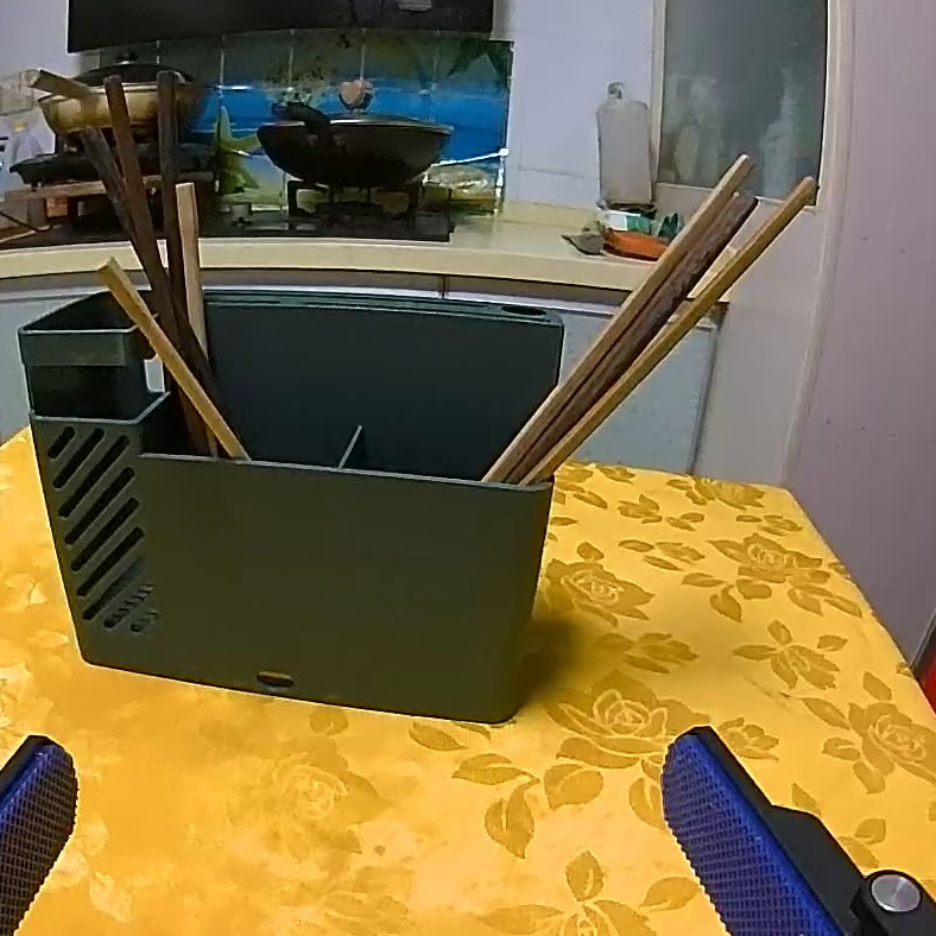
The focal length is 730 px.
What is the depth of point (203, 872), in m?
0.237
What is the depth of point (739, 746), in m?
0.289
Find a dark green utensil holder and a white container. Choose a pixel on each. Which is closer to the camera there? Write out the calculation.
Dark green utensil holder: at (339, 567), depth: about 28.0 cm
White container: at (623, 117), depth: about 114.9 cm
Compare the depths: 28.0 < 114.9
Answer: dark green utensil holder
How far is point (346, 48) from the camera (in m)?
1.228
